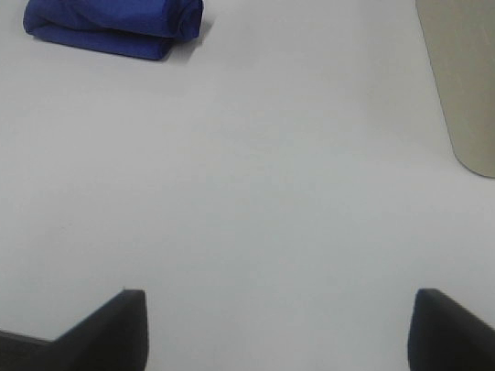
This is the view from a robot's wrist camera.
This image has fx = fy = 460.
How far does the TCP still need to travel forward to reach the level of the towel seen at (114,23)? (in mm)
about 372 mm
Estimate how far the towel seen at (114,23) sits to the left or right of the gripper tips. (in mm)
148 mm left
